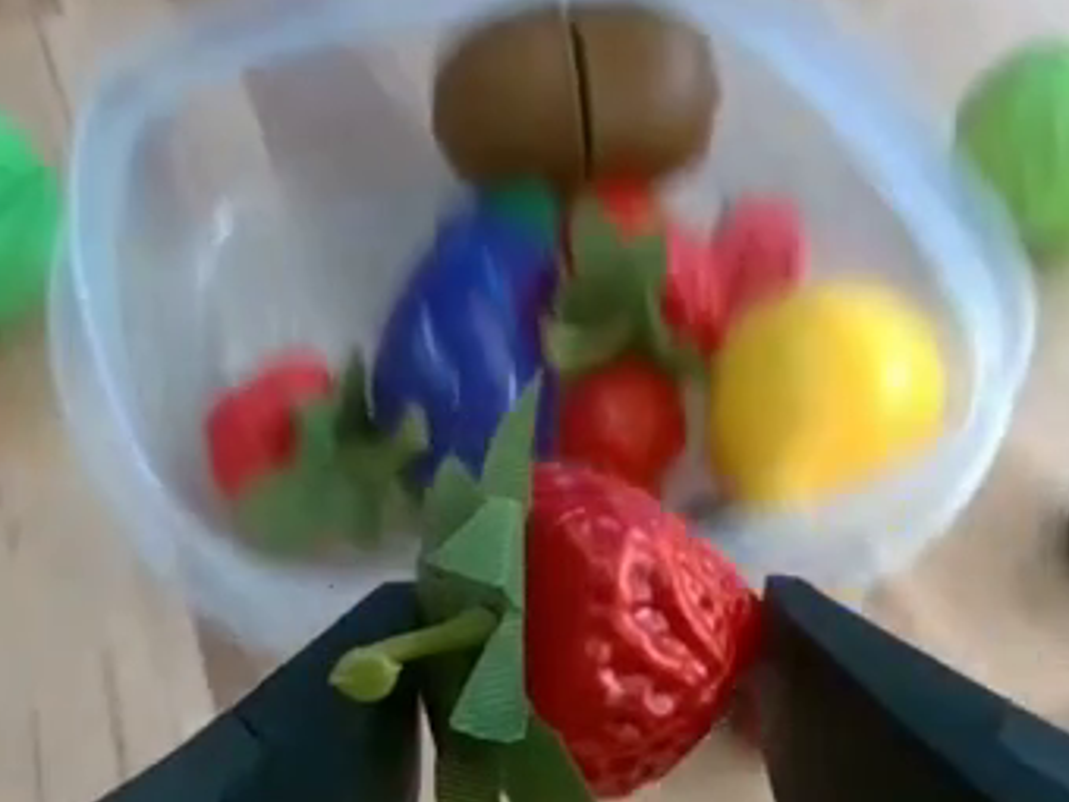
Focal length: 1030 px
With x growing to the right, is centre_x minus the lemon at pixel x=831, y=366's x less than zero? Return JSON. Answer: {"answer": "yes"}
Which half of a mirrored copy of this photo contains the lemon, left or right? Return JSON. Answer: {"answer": "left"}
